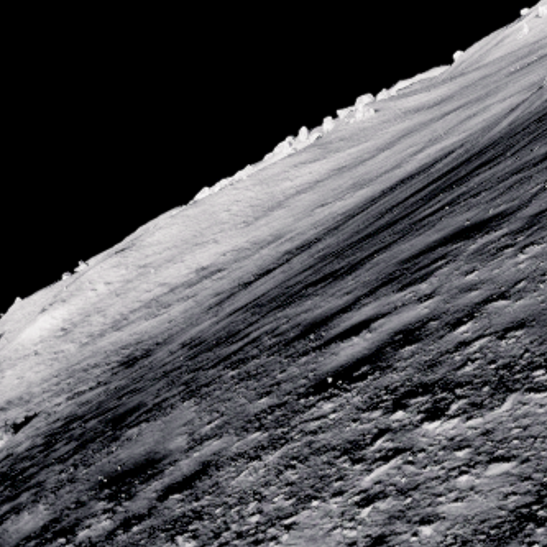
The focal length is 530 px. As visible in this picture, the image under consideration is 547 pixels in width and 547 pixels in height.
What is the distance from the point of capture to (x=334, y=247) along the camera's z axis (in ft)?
50.6

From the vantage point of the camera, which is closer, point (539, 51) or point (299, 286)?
point (299, 286)

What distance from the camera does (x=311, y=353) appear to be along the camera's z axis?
15.5 ft

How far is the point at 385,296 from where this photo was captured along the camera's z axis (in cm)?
514

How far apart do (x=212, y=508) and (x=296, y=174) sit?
77204 millimetres

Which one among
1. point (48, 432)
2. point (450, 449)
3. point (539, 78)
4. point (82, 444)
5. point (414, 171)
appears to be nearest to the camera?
point (450, 449)

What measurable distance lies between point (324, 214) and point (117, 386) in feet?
104

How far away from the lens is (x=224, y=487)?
295 cm

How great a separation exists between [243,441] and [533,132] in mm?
9613

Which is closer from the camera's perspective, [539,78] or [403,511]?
[403,511]

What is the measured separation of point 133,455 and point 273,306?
5.46 m

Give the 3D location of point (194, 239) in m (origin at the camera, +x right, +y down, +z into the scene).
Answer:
(-10.70, -4.12, 71.45)

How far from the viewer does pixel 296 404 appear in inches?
142

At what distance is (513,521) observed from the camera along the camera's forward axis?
1.46 metres

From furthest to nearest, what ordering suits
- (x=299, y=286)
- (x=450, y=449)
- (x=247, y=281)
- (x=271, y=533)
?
1. (x=247, y=281)
2. (x=299, y=286)
3. (x=271, y=533)
4. (x=450, y=449)

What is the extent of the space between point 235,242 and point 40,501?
2087 inches

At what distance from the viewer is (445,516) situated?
164cm

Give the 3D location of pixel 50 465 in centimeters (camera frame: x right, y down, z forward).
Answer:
(-368, 317, 813)

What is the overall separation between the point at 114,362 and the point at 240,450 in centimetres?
3218

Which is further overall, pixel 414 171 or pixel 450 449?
pixel 414 171

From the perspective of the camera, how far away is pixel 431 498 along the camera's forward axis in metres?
1.77

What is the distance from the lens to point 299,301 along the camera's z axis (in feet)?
27.9

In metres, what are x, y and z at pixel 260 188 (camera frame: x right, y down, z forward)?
(-2.16, -11.97, 80.66)
